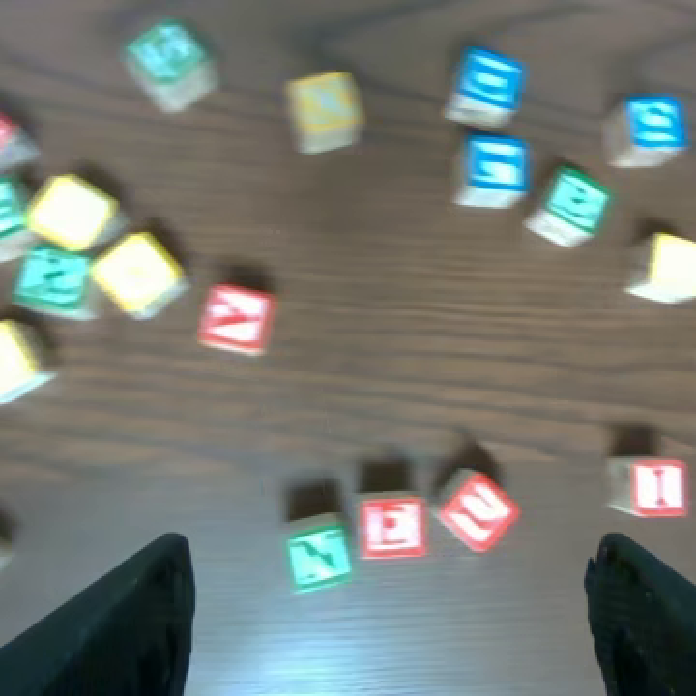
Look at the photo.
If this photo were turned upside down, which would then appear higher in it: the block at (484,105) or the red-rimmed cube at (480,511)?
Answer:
the red-rimmed cube
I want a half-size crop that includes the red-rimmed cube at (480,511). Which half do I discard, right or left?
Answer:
left
